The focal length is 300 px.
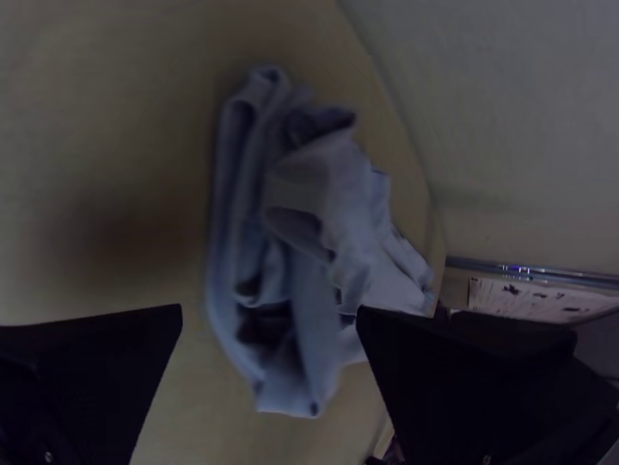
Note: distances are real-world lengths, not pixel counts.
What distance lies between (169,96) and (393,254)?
359 mm

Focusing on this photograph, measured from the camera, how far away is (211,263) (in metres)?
0.160

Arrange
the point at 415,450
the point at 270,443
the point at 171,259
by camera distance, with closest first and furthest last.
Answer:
1. the point at 415,450
2. the point at 171,259
3. the point at 270,443

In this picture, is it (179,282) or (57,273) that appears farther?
(179,282)

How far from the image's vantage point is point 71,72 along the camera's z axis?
0.079m

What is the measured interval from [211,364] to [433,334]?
0.484 ft

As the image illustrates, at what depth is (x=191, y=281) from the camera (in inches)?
5.92

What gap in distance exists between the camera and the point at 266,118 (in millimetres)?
169

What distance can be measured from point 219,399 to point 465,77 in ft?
1.466

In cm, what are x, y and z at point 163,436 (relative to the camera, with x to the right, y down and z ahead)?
(-8.3, 12.4, 13.2)

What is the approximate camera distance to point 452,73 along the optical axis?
1.067 ft

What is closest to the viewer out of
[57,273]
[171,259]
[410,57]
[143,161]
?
[57,273]

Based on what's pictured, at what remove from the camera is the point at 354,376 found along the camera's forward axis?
37.1 centimetres

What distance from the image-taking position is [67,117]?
0.083 meters

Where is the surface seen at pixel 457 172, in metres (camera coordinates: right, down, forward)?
(0.301, -0.119, 0.538)

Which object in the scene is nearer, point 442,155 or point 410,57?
point 410,57

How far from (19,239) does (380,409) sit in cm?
64.6

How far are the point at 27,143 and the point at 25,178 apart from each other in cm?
1.4

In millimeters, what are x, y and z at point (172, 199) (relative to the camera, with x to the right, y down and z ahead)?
(-67, -17, 136)

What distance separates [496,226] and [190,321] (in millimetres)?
789

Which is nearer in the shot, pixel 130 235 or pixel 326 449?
pixel 130 235

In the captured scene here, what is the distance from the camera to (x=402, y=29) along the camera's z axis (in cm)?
28.6

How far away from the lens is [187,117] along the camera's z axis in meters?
0.135
